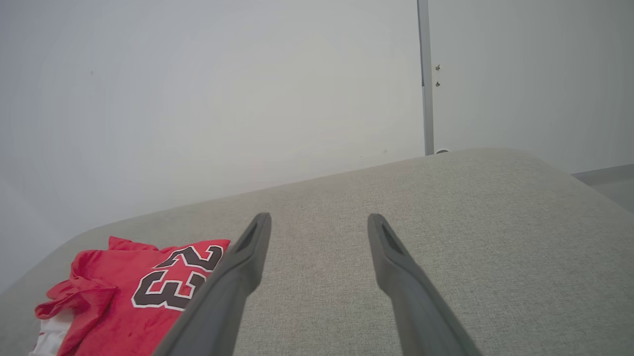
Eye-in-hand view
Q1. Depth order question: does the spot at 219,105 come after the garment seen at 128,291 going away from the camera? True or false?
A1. True.

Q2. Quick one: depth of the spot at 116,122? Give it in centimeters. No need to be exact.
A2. The spot at 116,122 sits about 62 centimeters away.

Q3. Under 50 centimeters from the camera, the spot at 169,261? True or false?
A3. True.

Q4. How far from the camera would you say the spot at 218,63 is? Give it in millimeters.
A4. 539 millimeters or so.

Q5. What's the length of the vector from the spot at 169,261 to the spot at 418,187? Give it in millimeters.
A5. I get 346 millimeters.

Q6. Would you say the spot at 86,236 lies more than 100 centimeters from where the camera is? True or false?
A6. False.

